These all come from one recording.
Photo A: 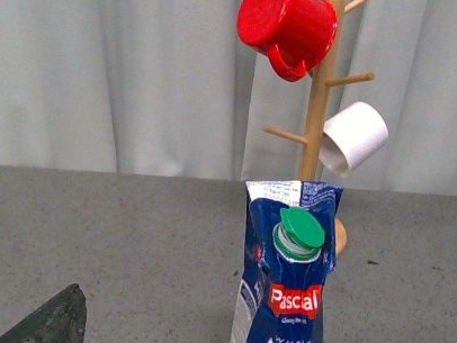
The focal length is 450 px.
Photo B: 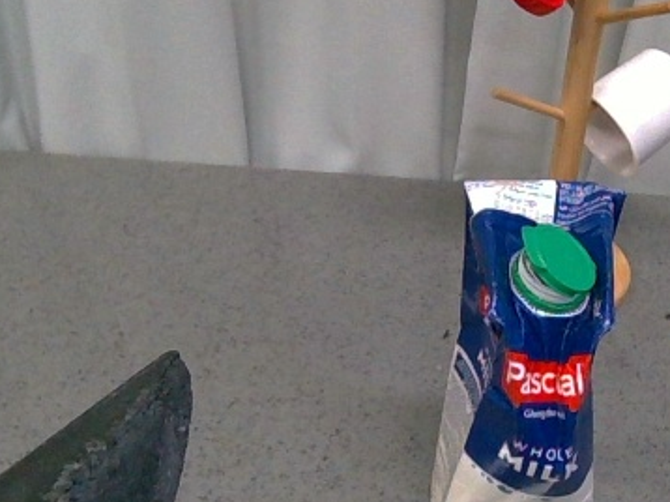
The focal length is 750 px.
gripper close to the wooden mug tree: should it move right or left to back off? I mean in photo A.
Left.

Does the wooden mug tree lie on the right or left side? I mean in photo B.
Right.

